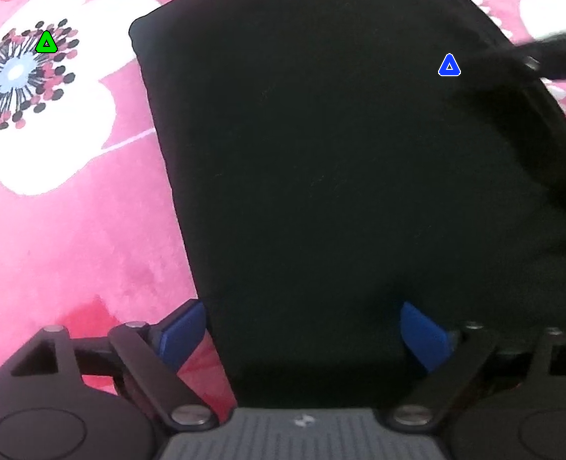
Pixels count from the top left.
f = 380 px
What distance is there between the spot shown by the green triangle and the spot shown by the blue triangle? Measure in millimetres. 297
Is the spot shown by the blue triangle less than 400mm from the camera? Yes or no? yes
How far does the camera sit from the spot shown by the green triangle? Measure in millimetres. 232
